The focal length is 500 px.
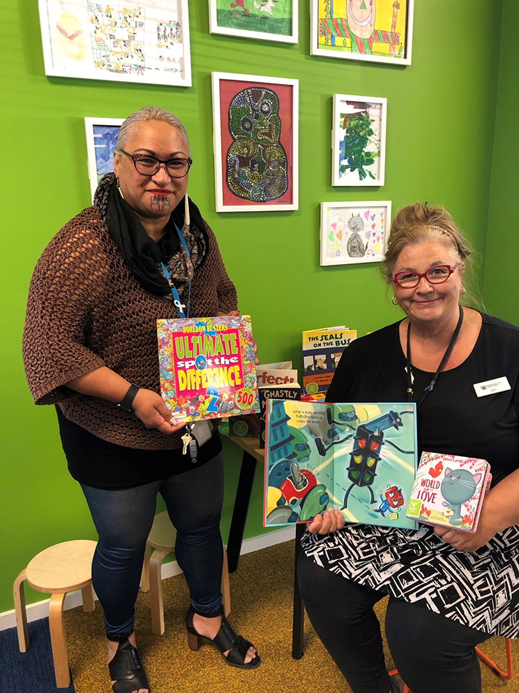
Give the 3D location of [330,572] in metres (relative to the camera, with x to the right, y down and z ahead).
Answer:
(0.18, 0.59, 1.30)

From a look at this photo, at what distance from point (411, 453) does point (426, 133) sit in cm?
174

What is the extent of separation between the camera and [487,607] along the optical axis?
1.14 meters

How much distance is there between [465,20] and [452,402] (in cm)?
201

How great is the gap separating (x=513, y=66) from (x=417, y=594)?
2438mm

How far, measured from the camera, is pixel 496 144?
2557mm

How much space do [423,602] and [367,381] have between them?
57 centimetres

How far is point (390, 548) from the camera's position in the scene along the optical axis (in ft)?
4.26

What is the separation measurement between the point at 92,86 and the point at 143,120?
2.09 ft

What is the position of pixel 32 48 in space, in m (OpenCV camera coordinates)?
(-0.73, -0.96, 1.61)

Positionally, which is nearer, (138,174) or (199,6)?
(138,174)

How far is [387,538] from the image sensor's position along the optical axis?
133 centimetres

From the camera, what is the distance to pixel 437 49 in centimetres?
231

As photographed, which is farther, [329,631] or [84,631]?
[84,631]

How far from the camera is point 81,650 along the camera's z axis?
180 cm

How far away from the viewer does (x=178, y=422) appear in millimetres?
1316

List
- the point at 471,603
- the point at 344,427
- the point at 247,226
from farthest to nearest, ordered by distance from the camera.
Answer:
the point at 247,226 > the point at 344,427 > the point at 471,603

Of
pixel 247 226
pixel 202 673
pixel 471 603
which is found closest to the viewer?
pixel 471 603

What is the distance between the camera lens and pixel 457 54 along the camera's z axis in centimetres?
237

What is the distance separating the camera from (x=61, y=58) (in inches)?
64.8

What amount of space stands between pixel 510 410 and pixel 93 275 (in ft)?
3.64

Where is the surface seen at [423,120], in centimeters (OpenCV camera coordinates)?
(77, -106, 237)

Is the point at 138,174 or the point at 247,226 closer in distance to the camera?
the point at 138,174
